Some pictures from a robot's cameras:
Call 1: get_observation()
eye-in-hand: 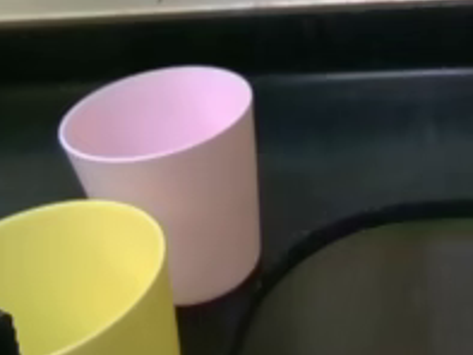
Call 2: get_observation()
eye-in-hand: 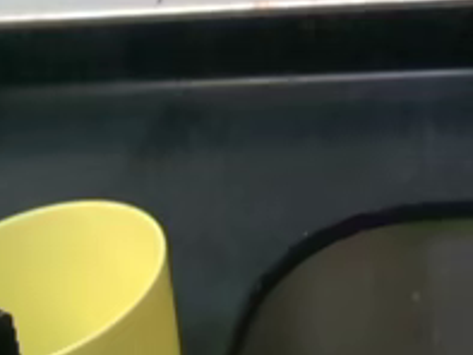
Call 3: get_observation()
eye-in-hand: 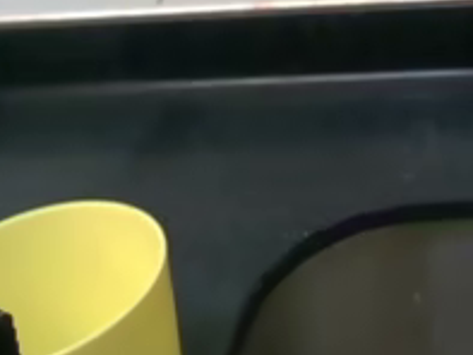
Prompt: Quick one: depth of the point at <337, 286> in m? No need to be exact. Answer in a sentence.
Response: The camera is 0.38m from the point at <337, 286>.

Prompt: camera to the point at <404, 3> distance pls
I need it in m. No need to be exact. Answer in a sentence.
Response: The point at <404, 3> sits about 0.47m away.

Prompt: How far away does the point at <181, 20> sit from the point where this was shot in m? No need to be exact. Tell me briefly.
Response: Estimated at 0.51m.

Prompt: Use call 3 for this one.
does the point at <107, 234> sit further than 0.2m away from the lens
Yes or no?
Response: yes

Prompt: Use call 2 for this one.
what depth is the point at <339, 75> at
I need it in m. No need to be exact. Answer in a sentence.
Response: I'd say 0.50m.

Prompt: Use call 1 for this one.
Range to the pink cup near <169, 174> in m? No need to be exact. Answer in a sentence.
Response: The camera is 0.30m from the pink cup near <169, 174>.

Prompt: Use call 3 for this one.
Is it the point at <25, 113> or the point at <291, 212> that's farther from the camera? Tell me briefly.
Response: Probably the point at <25, 113>.

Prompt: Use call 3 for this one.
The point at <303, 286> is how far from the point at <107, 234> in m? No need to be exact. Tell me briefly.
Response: Around 0.12m, point to point.

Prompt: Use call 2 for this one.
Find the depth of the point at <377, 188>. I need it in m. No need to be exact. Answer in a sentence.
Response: It's about 0.40m away.

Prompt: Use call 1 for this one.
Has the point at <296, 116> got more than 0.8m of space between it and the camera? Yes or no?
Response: no

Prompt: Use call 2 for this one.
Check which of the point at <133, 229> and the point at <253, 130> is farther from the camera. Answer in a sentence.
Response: I think the point at <253, 130>.

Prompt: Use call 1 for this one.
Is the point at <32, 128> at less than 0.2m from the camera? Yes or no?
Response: no

